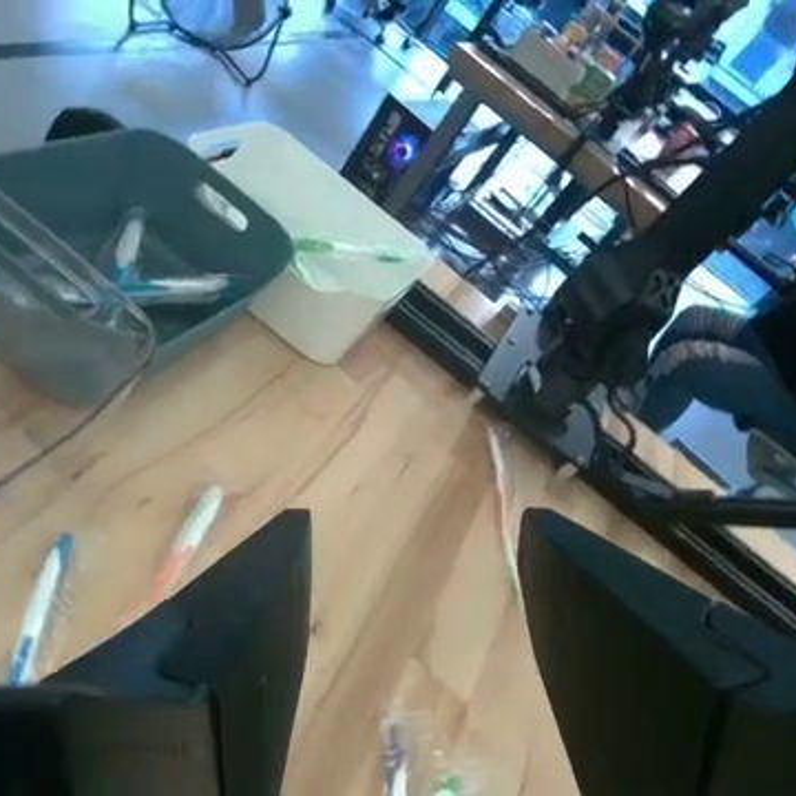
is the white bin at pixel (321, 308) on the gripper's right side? no
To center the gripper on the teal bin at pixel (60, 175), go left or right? left
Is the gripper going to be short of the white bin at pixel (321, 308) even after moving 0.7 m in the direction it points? no
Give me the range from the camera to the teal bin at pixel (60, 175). 0.450 m
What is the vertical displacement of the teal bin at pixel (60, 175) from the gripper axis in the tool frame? up 0.038 m
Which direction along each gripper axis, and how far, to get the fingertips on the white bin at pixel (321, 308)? left 0.043 m, then down 0.060 m, then forward 0.432 m
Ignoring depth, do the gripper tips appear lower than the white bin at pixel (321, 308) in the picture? yes
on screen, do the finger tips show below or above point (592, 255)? below
